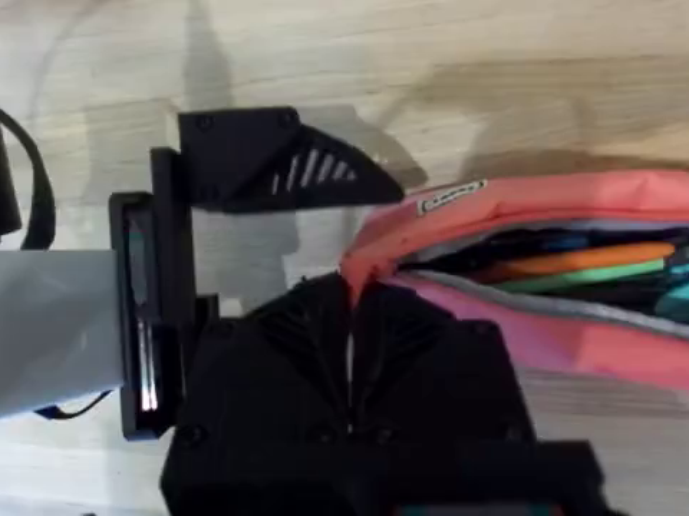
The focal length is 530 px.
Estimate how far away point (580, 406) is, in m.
0.308
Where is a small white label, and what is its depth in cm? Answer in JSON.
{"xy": [474, 188], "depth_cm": 23.3}
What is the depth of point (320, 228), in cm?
32.7
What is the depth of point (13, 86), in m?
0.361
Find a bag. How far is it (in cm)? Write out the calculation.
Position in the image: (569, 336)
Edge pixels: (565, 372), (590, 174)
Size in the image = √((590 − 565)² + (372 − 174)²) = 200 px
Real size ≈ 8.7 cm
Depth = focal length × real size / size in the image = 530 × 8.7 / 200 = 23.1 cm
